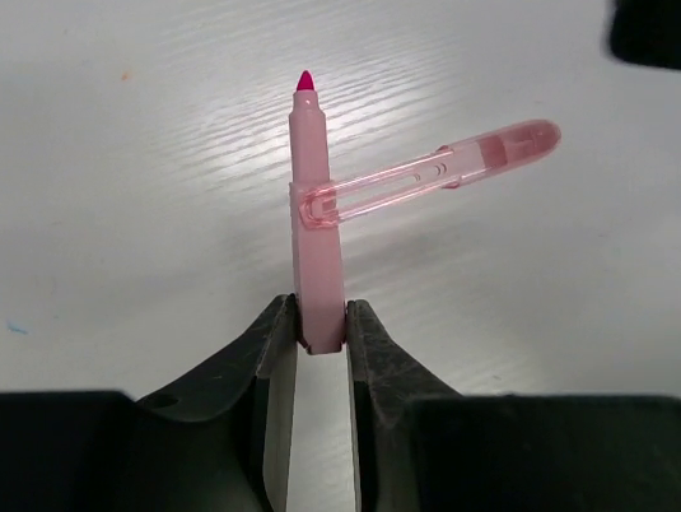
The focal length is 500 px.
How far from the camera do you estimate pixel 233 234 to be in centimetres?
18.8

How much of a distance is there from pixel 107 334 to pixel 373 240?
0.341ft

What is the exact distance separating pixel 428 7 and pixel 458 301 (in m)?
0.129

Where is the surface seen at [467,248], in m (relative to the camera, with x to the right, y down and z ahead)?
(0.053, -0.003, 0.207)

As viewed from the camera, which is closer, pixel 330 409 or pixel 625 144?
pixel 330 409

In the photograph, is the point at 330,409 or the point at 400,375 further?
the point at 330,409

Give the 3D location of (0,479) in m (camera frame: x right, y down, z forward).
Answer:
(-0.021, 0.014, 0.031)

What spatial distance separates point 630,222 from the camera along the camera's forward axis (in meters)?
0.224

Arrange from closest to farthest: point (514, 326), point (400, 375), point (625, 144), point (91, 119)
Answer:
point (400, 375)
point (91, 119)
point (514, 326)
point (625, 144)

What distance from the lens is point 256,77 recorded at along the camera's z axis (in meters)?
0.197

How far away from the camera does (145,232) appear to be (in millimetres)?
182

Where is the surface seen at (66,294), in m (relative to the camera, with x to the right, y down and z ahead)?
(-0.096, 0.014, 0.174)

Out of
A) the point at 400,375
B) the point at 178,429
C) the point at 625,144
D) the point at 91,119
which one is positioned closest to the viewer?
the point at 178,429

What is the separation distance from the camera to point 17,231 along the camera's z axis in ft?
0.568

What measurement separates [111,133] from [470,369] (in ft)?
0.544

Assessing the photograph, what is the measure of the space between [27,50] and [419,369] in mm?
185

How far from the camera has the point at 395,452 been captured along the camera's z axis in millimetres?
32

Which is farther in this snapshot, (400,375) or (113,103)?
(113,103)

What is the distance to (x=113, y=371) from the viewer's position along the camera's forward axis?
17.4 cm

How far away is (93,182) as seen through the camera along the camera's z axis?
18.0 cm

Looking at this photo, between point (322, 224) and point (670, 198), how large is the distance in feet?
0.614

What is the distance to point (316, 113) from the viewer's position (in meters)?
0.139

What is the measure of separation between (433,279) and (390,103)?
7.5 cm
